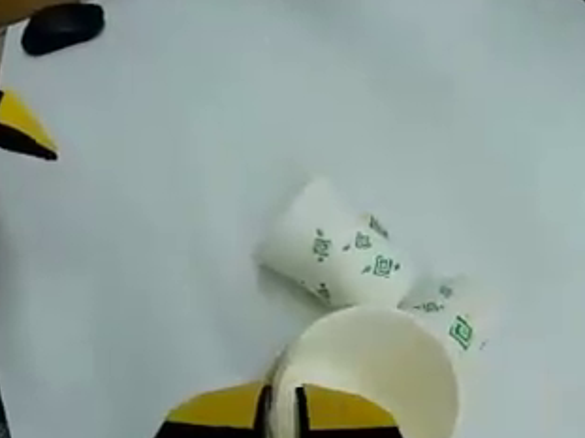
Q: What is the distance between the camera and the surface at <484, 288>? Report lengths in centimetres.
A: Somewhere near 22.8cm.
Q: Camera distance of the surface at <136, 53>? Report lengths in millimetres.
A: I'd estimate 352mm.
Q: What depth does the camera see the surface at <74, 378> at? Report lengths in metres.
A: Around 0.216m.
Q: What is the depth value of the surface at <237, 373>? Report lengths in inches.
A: It's about 9.4in away.
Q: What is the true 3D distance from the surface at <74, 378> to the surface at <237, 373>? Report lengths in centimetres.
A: Just about 11.0cm.
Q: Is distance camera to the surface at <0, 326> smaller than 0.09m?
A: Nope.
